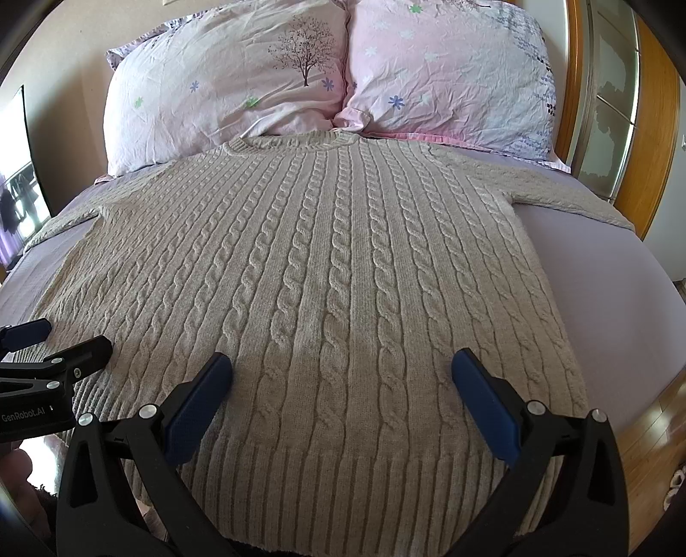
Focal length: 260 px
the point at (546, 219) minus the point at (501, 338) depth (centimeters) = 9.3
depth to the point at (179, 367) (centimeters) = 10.5
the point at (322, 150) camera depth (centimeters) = 32.8
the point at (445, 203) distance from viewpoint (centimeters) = 21.4
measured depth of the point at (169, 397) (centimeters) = 6.8
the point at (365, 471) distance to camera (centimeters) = 7.7
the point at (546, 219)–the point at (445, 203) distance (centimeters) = 11.8
